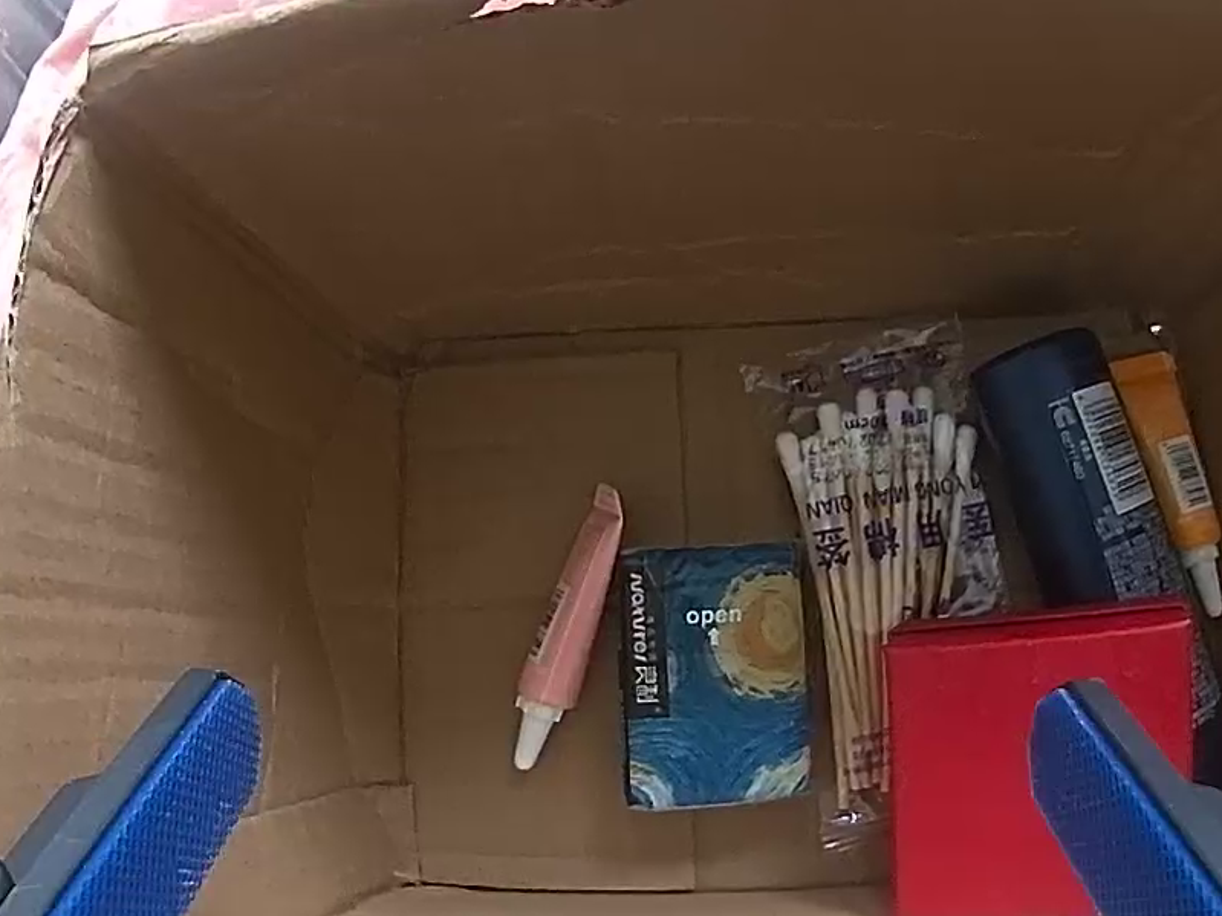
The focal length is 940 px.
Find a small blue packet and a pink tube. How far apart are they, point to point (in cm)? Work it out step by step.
Small blue packet: at (713, 672), depth ≈ 21.4 cm
Pink tube: at (568, 620), depth ≈ 22.7 cm
Gap across the image ≈ 3.6 cm
Depth gap = 22.7 - 21.4 = 1.3 cm
Total distance = √(gap across the image² + depth gap²) = √(3.6² + 1.3²) = 3.8 cm
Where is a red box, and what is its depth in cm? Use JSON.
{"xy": [1002, 753], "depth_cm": 17.8}
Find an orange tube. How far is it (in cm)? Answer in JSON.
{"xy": [1176, 471], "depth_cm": 22.5}
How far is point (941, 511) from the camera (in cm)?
23.0
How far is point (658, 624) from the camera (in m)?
0.22
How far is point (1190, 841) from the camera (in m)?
0.07
